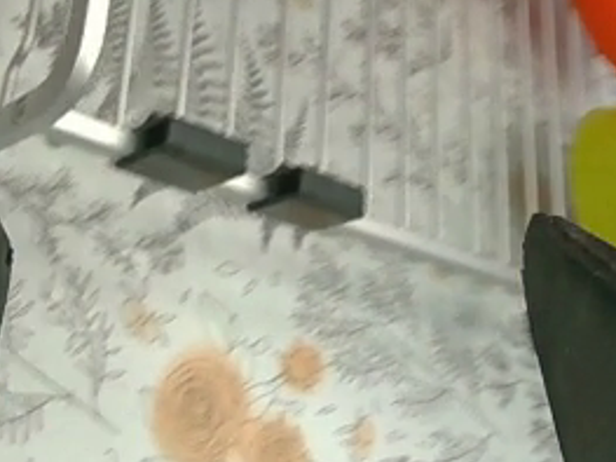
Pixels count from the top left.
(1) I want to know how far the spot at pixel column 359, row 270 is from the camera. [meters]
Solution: It's roughly 0.434 meters from the lens.
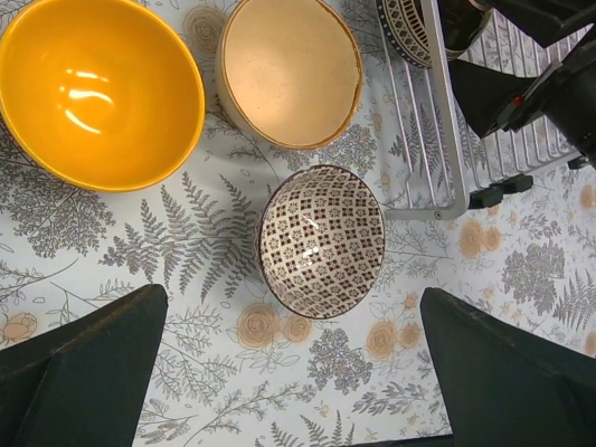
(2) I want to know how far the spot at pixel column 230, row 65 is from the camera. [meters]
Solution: It's roughly 0.331 meters from the lens.
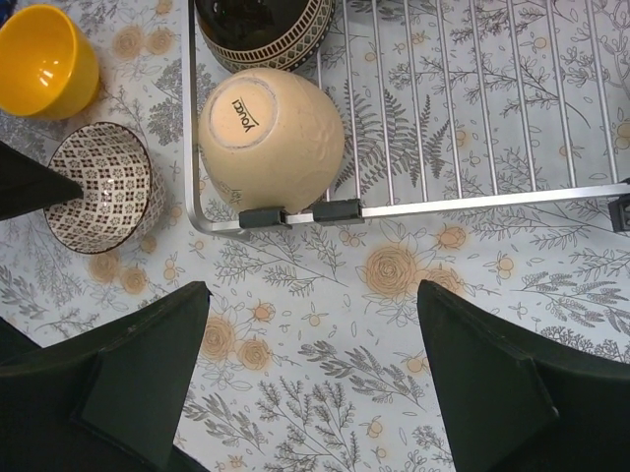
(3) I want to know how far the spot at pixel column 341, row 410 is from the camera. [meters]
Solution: It's roughly 0.320 meters from the lens.
